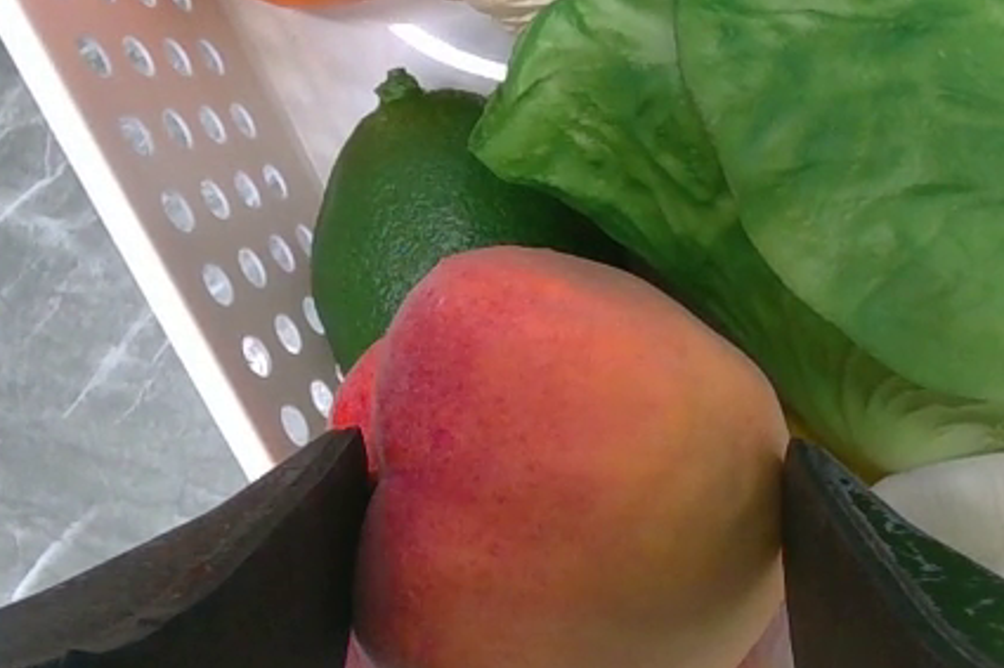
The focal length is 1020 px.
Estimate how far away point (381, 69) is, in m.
0.242
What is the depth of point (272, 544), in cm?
10.4
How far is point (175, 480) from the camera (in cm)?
27.2
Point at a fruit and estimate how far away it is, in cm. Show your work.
Location: (565, 570)
Edge pixels: (375, 498), (776, 516)
Apparent size = sqrt((776 - 375)**2 + (516 - 498)**2) = 401 px
True size ~ 5.3 cm
Distance = focal length * true size / apparent size = 1020 * 5.3 / 401 = 13.5 cm
